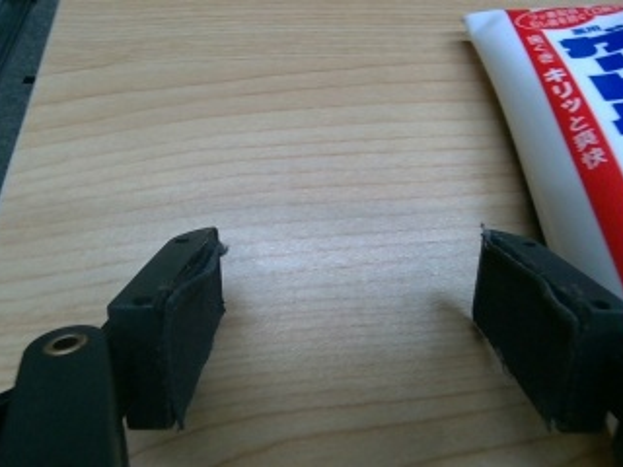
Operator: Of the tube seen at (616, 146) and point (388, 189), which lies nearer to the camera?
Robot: tube seen at (616, 146)
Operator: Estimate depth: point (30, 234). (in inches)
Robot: 4.5
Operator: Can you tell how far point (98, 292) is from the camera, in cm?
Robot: 10.7
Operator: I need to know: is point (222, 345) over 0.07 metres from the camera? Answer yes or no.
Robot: Yes.
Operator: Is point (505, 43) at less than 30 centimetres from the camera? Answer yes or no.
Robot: Yes.
